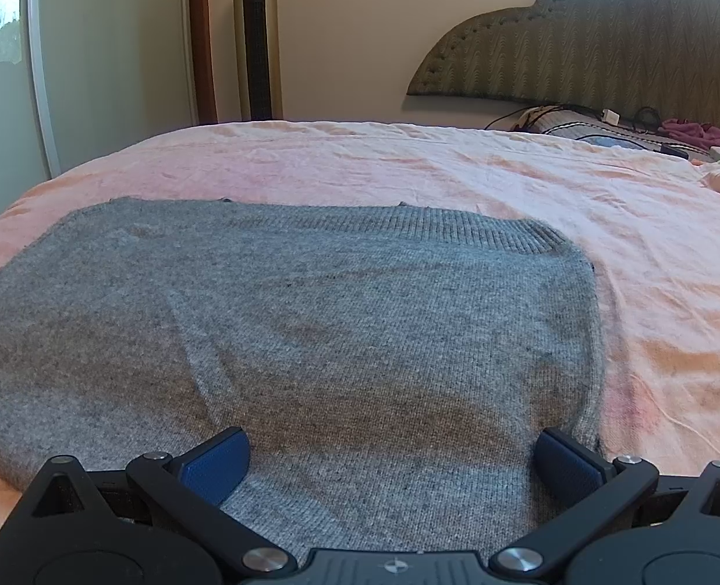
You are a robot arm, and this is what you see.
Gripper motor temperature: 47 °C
Roughly how far is the headboard located at x=662, y=47 from point x=146, y=506 in the actual scene? Roughly is fine. Spell it out.
One hundred fifty-seven centimetres

Can you tell how far the pink bedsheet located at x=691, y=303 is from the camera? Roughly is fine. Spell it out.
Twenty centimetres

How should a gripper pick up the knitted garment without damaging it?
Pinch a fold of the fabric gently and lift slowly so the knit doesn't stretch or snag.

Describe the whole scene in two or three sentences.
A knitted grey garment is spread out on a bed covered with a pinkish sheet, with a gripper's two jaws reaching in at the bottom. Behind it, an upholstered headboard stands against a pale wall, with some cables and fabric lying near it.

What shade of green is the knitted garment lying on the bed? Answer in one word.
Grey

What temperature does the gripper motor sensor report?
47 °C

